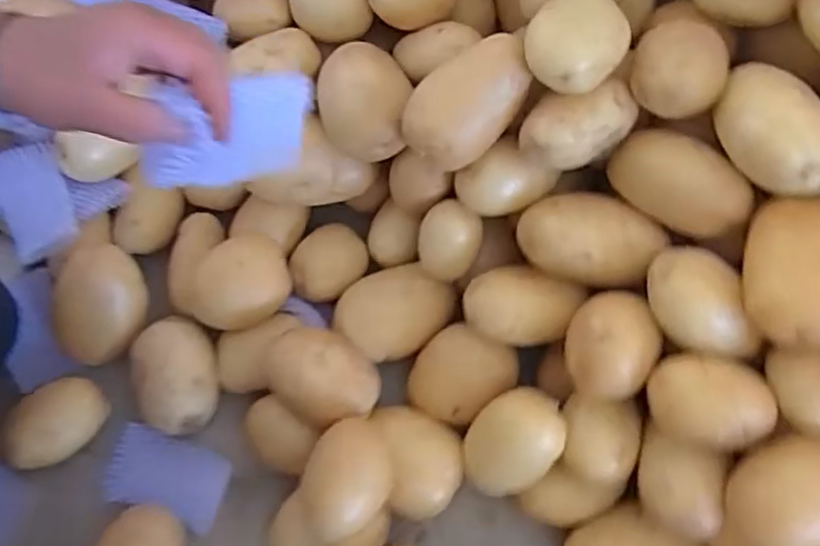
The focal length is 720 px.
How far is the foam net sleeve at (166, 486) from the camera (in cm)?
62.4
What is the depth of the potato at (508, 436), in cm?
58.1
